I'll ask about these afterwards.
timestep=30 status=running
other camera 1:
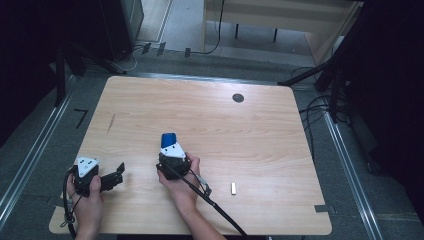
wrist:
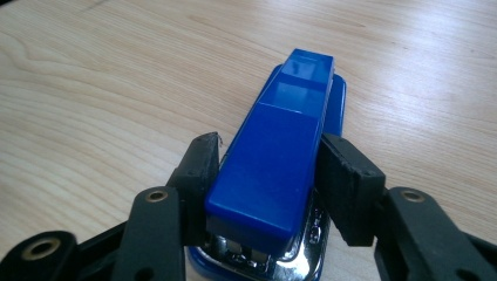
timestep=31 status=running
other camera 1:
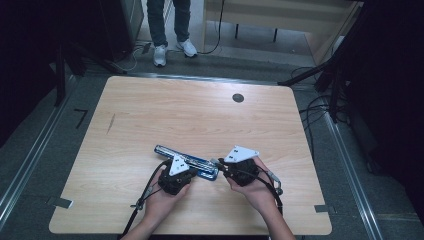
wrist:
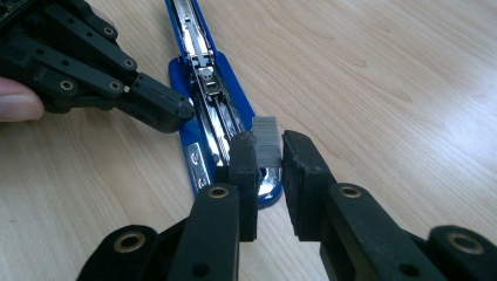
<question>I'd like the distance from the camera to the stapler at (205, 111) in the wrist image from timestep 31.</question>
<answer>16.9cm or so.</answer>
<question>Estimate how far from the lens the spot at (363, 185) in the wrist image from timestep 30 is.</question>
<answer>Somewhere near 6.9cm.</answer>
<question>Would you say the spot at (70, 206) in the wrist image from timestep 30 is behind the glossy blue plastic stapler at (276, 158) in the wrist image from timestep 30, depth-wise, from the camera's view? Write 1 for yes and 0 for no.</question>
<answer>1</answer>
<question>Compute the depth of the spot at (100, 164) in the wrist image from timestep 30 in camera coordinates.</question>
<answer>Looks like 13.7cm.</answer>
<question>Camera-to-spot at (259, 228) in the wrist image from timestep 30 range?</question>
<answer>About 6.4cm from the camera.</answer>
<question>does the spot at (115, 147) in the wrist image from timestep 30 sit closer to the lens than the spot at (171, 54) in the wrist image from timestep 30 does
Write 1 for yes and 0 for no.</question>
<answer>1</answer>
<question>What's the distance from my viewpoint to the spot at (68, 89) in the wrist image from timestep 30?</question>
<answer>Maybe 17.0cm.</answer>
